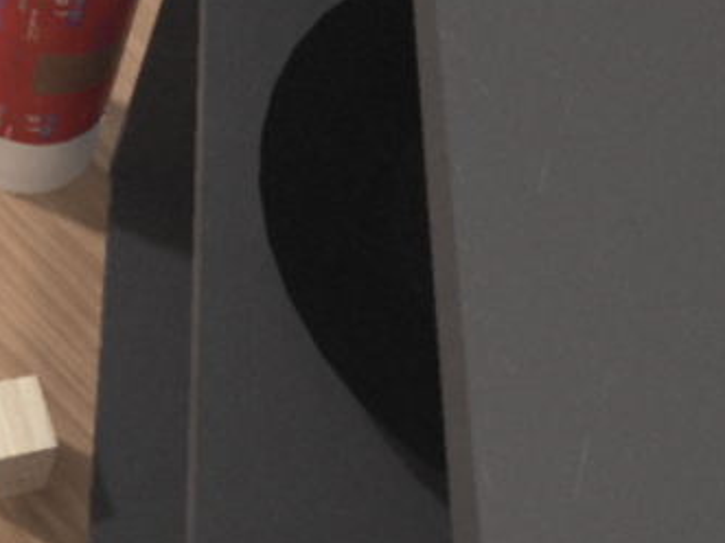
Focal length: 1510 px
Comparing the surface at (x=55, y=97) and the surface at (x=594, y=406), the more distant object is the surface at (x=55, y=97).
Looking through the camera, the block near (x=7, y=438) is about 599 mm away.
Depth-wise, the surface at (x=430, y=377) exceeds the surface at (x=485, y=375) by 224 mm.
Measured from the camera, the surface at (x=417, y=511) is 454 mm away.
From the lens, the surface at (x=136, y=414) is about 661 mm away.
